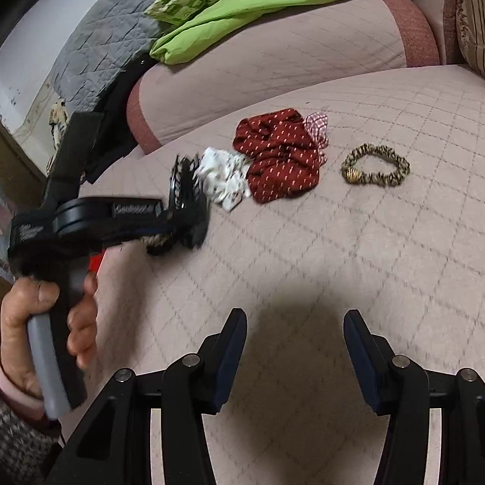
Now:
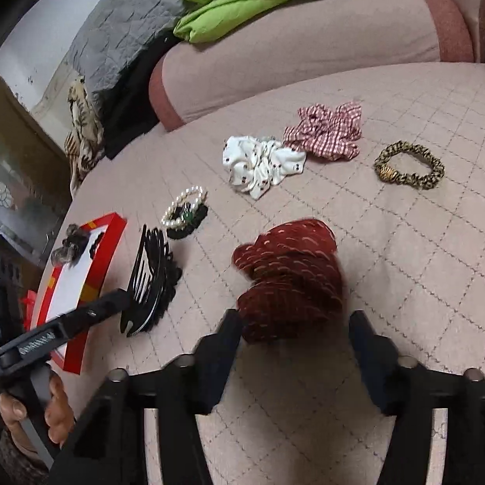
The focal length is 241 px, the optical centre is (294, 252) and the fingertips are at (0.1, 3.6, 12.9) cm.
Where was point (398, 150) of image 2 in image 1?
[364, 152]
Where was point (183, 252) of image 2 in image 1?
[163, 267]
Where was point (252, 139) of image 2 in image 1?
[226, 152]
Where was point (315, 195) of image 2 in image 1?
[286, 203]
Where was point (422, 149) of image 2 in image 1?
[386, 149]
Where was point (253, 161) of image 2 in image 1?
[225, 172]
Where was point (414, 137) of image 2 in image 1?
[380, 139]
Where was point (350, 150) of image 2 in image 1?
[319, 157]
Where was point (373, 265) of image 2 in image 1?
[344, 263]
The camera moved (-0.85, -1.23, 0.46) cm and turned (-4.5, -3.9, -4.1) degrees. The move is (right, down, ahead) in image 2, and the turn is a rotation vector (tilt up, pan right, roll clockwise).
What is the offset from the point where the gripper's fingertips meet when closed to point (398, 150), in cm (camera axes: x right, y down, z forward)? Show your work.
Match in image 1: (364, 152)
Lens distortion: too large to triangulate
Depth ~ 19.8 cm
Right of the camera ~ 9.9 cm
Down from the camera ~ -9.7 cm
From the fingertips = (right, down, depth) - fingertips = (9.9, -9.7, 19.8) - (0.1, 3.6, 12.9) = (9.8, -13.3, 6.9) cm
Between the fingers? no
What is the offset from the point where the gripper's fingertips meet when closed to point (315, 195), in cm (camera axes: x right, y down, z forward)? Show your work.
Match in image 1: (286, 203)
Lens distortion: small
With the camera's turn undone = (286, 203) rotated by (4.5, 3.9, 4.1) degrees = (307, 183)
Disparity in y = 183 - 195 = -12 px
Pixels from centre = 183 - 252 = -69 px
Depth = (focal length * move down - pixels from centre * move ahead) / disparity = (241 * (-1.23) - (-69) * 0.46) / (-12) = (-296.43 - (-31.74)) / (-12) = -264.69 / (-12) = 22.1 cm
Right of the camera = (x - centre x) * depth / focal length = (315 - 294) * 22.1 / 241 = 1.9 cm
Down from the camera = (y - centre y) * depth / focal length = (195 - 252) * 22.1 / 241 = -5.2 cm
From the fingertips = (right, down, depth) - fingertips = (1.9, -5.2, 22.1) - (0.1, 3.6, 12.9) = (1.8, -8.8, 9.2) cm
Between the fingers? no
